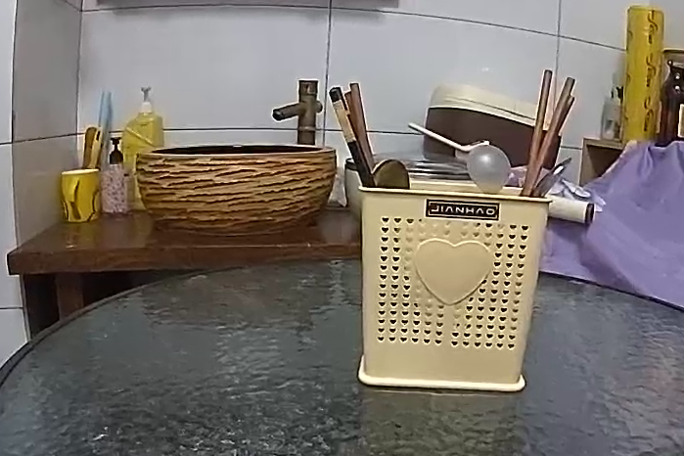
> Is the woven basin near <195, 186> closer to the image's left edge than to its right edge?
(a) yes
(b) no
(a)
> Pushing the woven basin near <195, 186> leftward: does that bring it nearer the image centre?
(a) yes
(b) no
(b)
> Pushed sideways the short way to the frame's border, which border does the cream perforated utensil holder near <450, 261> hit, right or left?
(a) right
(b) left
(a)
